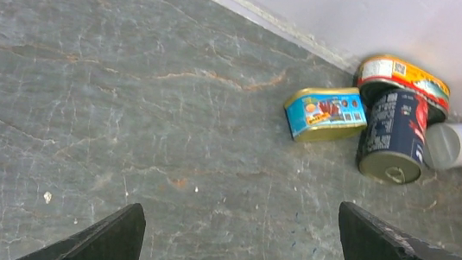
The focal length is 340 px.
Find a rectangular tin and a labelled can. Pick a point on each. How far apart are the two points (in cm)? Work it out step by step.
Rectangular tin: pixel (319, 113), depth: about 40.2 cm
Labelled can: pixel (390, 154), depth: about 40.5 cm
Gap in the image plane: about 9.9 cm
Depth gap = 40.5 - 40.2 = 0.3 cm
Total distance = sqrt(gap in the image plane^2 + depth gap^2) = sqrt(9.9^2 + 0.3^2) = 9.9 cm
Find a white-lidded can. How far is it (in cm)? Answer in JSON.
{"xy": [456, 145], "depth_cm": 46.3}
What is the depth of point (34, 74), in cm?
34.9
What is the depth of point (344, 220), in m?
0.140
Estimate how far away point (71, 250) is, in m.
0.093
